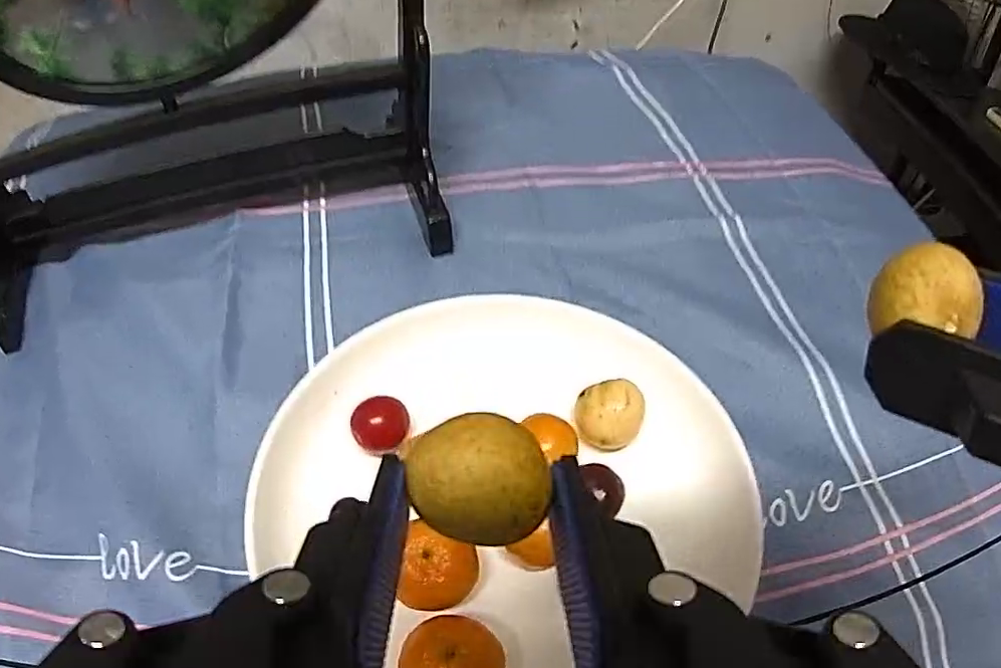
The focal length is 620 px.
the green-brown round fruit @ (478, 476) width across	2.7 cm
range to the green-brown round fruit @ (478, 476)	10.6 cm
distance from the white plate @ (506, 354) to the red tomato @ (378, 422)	8.9 cm
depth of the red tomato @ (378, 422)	30.9 cm
